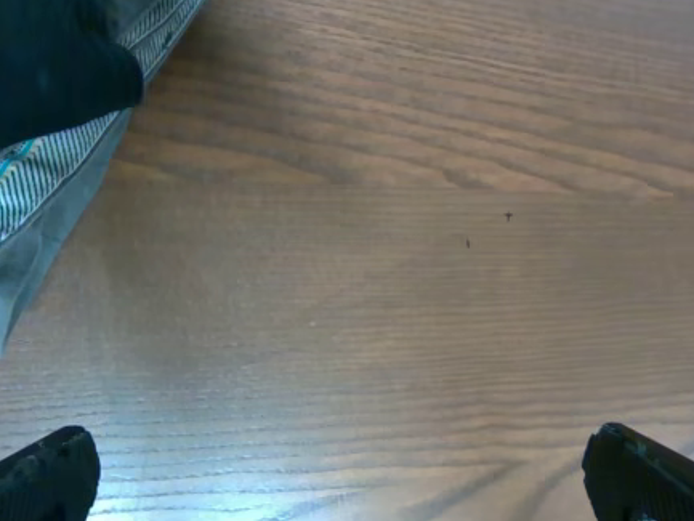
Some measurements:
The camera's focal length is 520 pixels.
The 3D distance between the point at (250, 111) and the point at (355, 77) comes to 71 mm.
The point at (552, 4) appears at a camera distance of 388 mm.
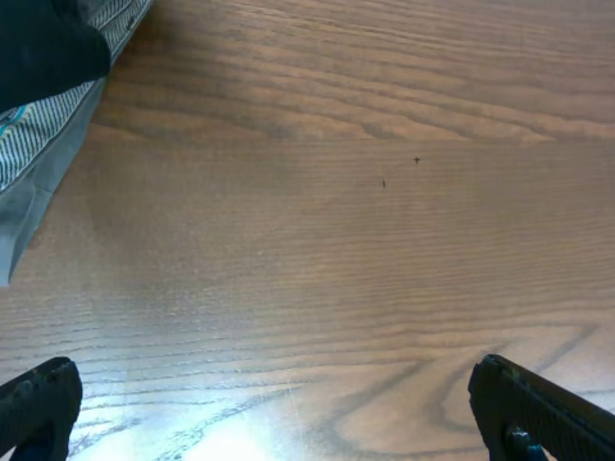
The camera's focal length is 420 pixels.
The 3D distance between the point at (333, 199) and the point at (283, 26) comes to 137 mm.
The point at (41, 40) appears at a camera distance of 171 mm.
